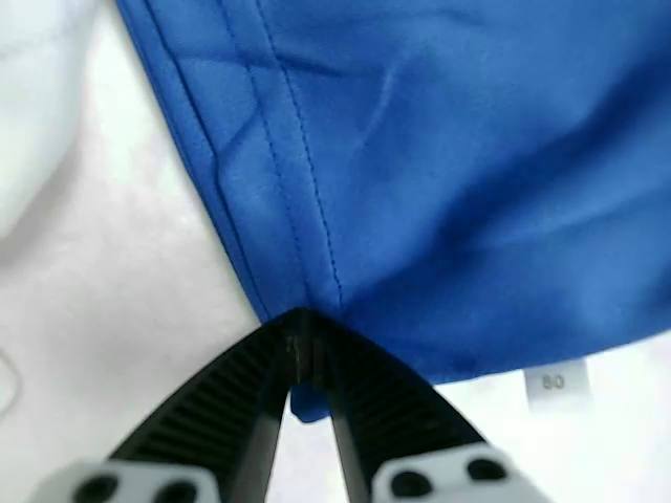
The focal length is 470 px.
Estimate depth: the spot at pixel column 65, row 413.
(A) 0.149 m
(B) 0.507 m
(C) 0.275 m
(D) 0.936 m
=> A
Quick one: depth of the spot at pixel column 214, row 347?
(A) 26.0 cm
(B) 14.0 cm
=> B
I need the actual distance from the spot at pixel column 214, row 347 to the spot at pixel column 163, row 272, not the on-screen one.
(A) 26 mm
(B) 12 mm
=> A
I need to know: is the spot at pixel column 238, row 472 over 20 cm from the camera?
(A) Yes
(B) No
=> B
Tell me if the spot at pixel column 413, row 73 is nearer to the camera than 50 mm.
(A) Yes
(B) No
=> B
